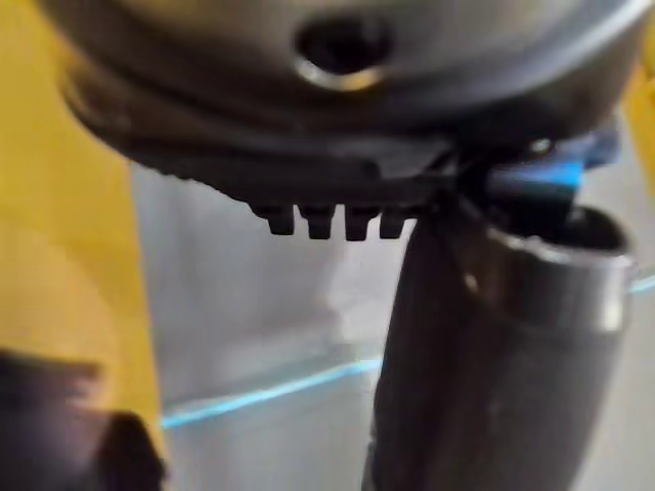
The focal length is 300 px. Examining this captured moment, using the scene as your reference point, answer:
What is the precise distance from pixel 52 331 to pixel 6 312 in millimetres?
27

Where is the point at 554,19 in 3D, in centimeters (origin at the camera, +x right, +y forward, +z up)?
(2.8, 4.0, 3.3)

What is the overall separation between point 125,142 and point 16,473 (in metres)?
0.114

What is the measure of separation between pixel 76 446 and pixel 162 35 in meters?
0.141

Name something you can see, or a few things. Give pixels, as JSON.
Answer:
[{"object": "thin blue strip", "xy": [276, 389]}]

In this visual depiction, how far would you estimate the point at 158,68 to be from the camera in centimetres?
3.8

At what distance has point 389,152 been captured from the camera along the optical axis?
48 millimetres

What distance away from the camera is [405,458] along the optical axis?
65 mm

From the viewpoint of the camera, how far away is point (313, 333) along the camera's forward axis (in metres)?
0.660

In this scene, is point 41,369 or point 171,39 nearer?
point 171,39

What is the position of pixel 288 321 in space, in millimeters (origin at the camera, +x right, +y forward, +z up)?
(-119, 655, -119)

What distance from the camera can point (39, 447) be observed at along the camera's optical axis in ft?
0.323

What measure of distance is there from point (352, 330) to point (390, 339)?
61.6cm

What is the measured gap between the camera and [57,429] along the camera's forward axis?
10.7 centimetres

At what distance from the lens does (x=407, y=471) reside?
6.5cm

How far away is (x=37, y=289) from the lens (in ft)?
0.600

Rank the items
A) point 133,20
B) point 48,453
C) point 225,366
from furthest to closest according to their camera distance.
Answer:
point 225,366, point 48,453, point 133,20

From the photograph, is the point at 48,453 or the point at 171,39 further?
the point at 48,453
